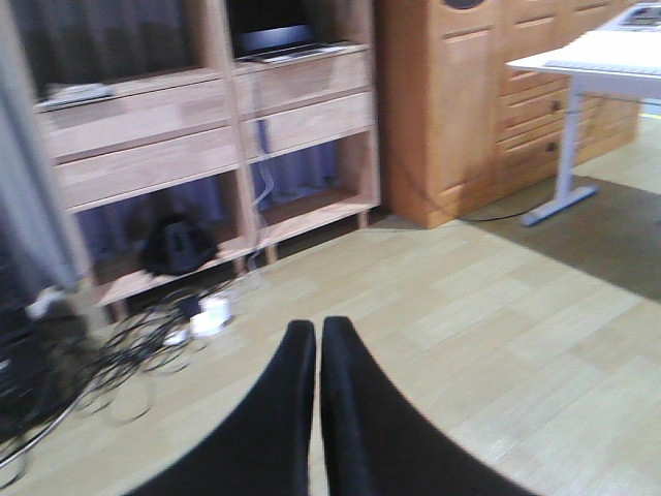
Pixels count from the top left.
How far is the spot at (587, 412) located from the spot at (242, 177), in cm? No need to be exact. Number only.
119
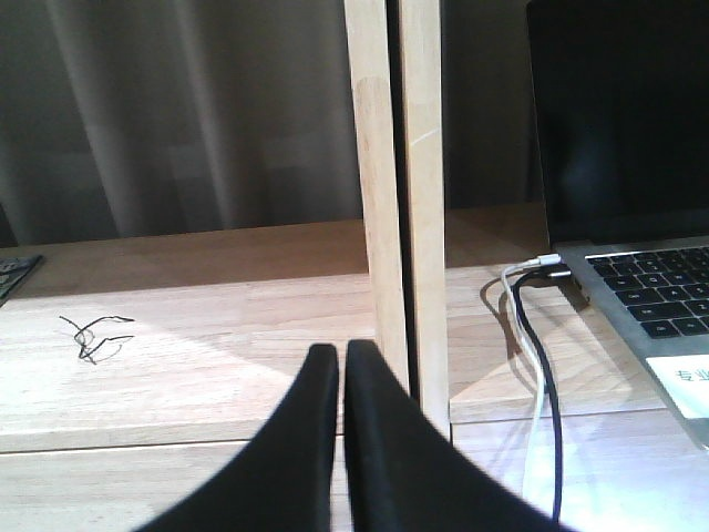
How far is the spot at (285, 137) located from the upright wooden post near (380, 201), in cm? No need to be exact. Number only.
40
